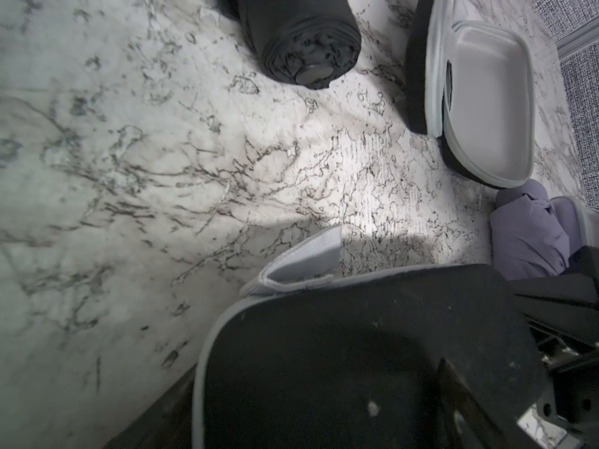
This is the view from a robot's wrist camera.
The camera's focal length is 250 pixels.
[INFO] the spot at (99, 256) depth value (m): 0.087
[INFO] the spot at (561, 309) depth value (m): 0.130
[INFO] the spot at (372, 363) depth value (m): 0.079
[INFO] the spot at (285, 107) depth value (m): 0.133
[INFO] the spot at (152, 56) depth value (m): 0.104
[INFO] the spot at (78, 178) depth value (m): 0.087
